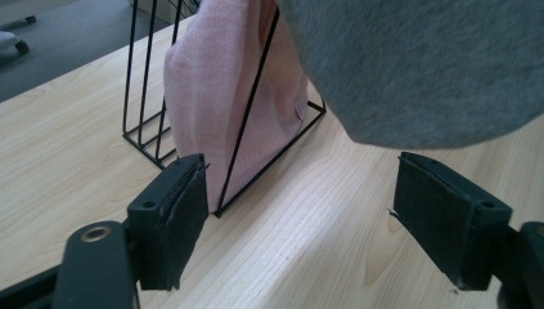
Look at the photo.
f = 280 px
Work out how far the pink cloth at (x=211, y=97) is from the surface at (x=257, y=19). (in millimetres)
55 mm

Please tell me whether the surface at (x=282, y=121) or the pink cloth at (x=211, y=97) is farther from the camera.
The surface at (x=282, y=121)

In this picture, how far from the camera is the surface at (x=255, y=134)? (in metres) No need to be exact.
0.25 m

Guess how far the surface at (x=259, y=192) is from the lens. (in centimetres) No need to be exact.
28 cm

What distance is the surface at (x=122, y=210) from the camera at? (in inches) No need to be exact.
11 in

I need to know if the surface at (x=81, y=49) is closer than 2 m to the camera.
Yes

